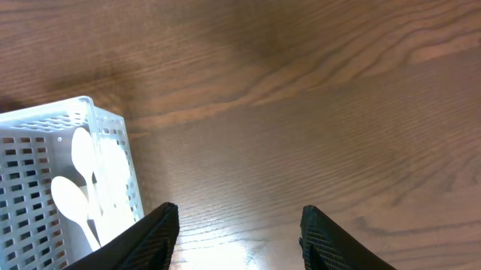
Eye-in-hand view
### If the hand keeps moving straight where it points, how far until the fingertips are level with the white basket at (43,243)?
About 13.2 centimeters

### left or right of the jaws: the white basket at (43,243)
Left

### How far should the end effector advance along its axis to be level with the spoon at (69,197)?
About 17.0 centimeters

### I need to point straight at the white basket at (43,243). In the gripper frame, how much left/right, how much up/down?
Left 23.0 centimeters, down 16.5 centimeters

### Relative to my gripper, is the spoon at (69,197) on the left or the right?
Left

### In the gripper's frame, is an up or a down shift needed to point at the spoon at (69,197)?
Down

